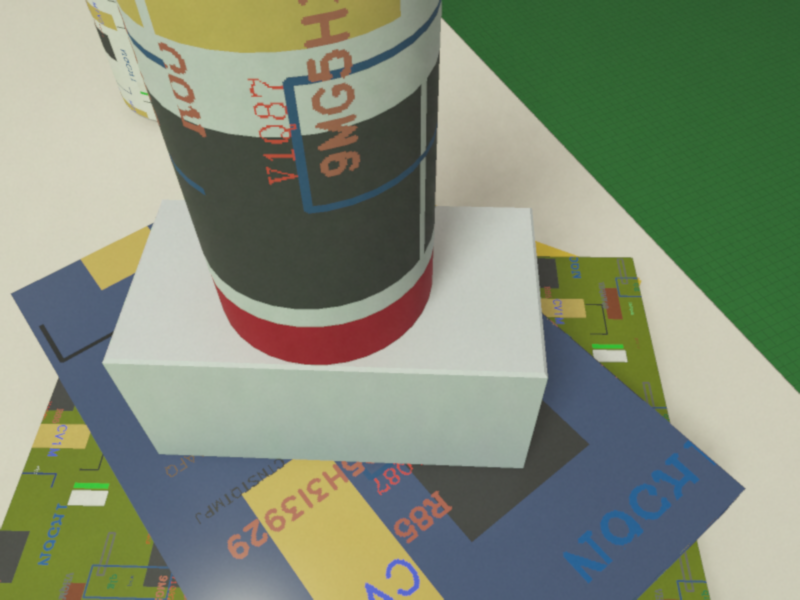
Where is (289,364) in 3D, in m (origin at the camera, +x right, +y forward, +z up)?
(-0.025, 0.163, -0.015)

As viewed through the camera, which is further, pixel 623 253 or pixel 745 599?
pixel 623 253

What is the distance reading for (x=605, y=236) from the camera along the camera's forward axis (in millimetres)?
309

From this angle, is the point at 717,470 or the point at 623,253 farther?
the point at 623,253

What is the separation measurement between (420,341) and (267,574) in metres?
0.073

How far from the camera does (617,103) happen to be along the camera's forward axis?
1.559 metres

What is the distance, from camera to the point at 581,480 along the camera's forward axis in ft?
0.640

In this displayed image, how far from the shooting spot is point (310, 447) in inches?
7.61

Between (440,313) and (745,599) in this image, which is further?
(745,599)

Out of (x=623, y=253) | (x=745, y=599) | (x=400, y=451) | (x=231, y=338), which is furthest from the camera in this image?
(x=623, y=253)

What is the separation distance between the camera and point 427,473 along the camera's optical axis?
0.197 metres

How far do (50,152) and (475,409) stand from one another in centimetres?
27.7

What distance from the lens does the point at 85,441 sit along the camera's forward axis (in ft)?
0.738

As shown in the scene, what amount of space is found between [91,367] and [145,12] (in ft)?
0.482

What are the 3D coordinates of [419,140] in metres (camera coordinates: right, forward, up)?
(0.003, 0.128, 0.029)

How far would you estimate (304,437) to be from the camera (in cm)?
18.9

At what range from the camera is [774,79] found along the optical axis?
63.14 inches

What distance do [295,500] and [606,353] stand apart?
4.55 inches

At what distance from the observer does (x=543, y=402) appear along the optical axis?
8.28 inches

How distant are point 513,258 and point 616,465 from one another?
0.066 m

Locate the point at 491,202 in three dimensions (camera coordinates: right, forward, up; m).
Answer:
(0.041, 0.323, 0.044)

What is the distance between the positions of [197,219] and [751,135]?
1.585 metres

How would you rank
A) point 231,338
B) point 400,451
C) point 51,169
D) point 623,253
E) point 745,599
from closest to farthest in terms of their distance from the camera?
point 231,338
point 400,451
point 745,599
point 623,253
point 51,169
